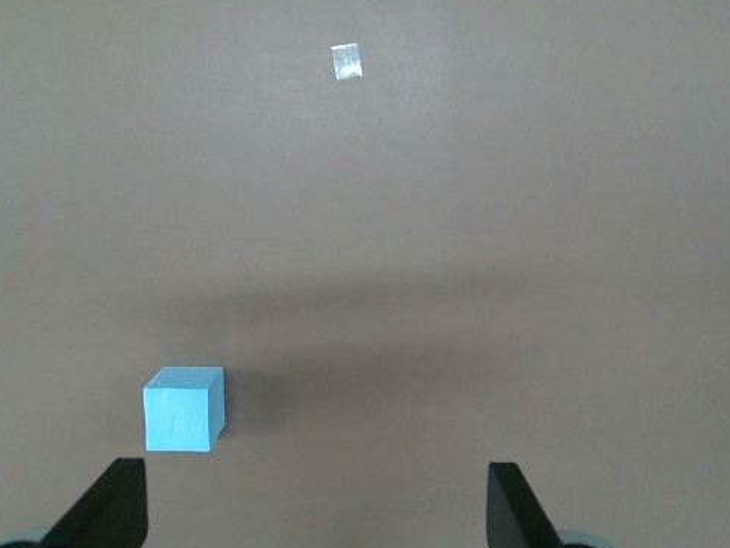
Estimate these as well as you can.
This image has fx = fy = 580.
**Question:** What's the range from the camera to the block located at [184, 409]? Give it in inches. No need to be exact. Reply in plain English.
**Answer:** About 21 inches from the camera.

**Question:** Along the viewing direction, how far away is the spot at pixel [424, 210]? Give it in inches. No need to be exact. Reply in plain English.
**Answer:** It's about 22 inches away.

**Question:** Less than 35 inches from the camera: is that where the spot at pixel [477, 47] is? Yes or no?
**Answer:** Yes

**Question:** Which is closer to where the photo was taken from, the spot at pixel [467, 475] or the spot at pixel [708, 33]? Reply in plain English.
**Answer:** It looks like the spot at pixel [708, 33] is nearer.

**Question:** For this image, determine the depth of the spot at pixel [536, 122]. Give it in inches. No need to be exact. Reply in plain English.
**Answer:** Maybe 21 inches.

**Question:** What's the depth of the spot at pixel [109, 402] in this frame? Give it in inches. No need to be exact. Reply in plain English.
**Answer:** 23 inches.

